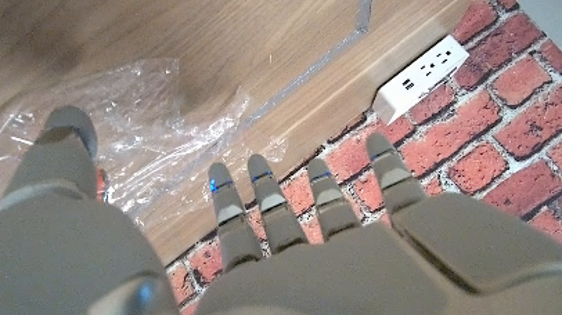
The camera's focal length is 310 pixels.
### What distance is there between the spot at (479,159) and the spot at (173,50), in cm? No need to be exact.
Roughly 55 cm.

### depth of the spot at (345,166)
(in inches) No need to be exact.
That's 22 in.

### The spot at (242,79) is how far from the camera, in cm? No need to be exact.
25 cm.

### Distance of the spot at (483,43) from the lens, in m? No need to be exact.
Approximately 0.59 m.

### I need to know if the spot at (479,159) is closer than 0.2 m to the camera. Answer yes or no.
no

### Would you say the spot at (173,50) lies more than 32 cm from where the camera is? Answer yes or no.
no

